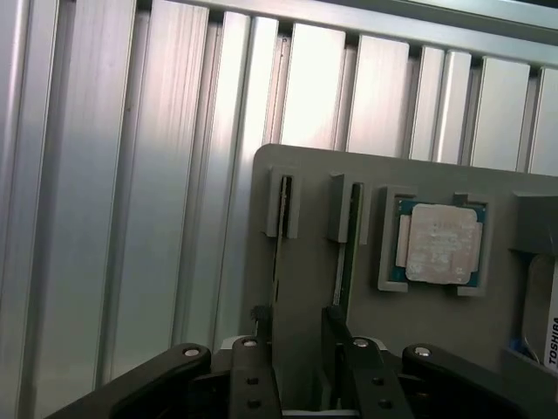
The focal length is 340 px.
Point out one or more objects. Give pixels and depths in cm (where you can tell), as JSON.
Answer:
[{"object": "white label", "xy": [554, 337], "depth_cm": 18.2}, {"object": "grey holder", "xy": [305, 179]}, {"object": "square silver CPU", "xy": [438, 243], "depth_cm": 18.8}]

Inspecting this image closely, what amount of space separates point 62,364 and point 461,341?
235 millimetres

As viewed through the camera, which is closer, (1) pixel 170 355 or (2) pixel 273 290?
(1) pixel 170 355

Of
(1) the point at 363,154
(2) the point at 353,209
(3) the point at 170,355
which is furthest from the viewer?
(1) the point at 363,154

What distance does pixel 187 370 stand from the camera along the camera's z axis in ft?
0.312

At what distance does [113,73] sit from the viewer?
19.1cm

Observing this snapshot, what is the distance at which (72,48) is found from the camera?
0.619 feet

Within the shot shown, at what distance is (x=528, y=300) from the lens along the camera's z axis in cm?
19.9

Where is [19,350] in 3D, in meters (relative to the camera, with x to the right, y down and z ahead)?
(-0.146, 0.077, 0.191)

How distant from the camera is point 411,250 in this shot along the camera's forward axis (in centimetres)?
18.7

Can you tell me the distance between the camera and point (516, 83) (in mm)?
214

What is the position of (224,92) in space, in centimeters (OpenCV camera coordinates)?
(-3.1, -7.0, 19.8)

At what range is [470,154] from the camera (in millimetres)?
212

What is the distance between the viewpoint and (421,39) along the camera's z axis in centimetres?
20.6

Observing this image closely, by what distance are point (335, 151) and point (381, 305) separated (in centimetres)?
9.3

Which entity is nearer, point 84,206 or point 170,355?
point 170,355

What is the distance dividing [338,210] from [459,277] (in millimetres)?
80

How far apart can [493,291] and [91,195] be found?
9.61 inches
